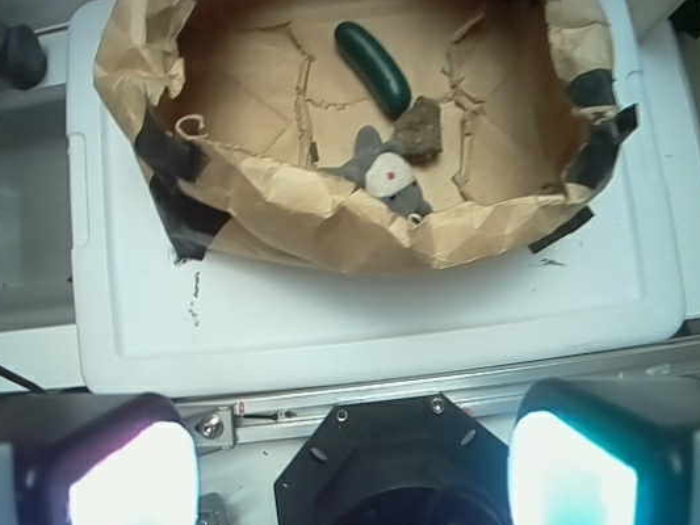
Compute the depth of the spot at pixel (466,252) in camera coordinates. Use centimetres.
About 18.2 centimetres.
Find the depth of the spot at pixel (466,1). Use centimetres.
About 29.8 centimetres.
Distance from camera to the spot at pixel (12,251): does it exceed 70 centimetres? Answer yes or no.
No.
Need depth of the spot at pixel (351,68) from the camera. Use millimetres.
About 299 millimetres.
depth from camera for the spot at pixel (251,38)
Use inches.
About 11.7 inches.
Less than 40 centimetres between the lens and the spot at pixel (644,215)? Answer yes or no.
Yes.
